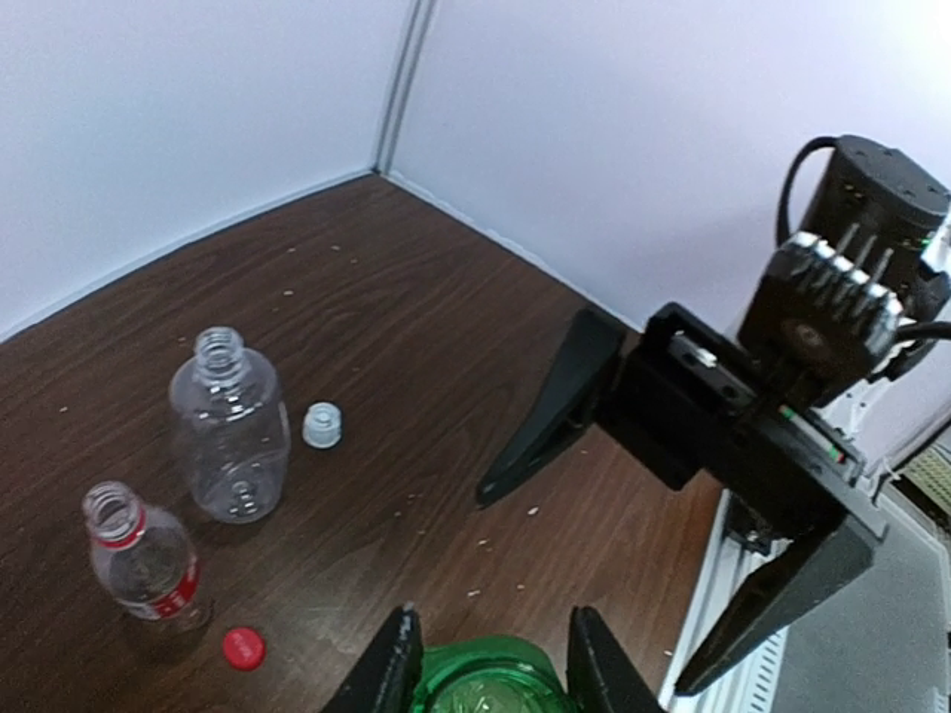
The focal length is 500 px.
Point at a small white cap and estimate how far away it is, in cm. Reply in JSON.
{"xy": [321, 422], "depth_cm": 41.3}
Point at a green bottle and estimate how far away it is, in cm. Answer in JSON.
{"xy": [497, 675], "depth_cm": 9.9}
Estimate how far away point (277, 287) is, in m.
0.54
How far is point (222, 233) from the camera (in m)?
0.57
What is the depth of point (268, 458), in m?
0.31
